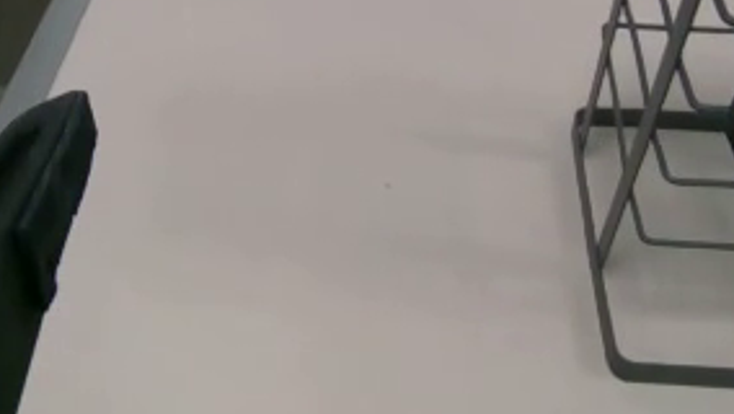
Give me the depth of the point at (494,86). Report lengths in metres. 0.454 m, roughly.
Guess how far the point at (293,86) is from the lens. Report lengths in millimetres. I'd estimate 453 mm.
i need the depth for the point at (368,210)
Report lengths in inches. It's about 15.4 in away.
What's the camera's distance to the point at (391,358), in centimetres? I'd estimate 33.6 cm.
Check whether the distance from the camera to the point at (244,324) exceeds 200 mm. Yes.
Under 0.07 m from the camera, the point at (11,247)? No.
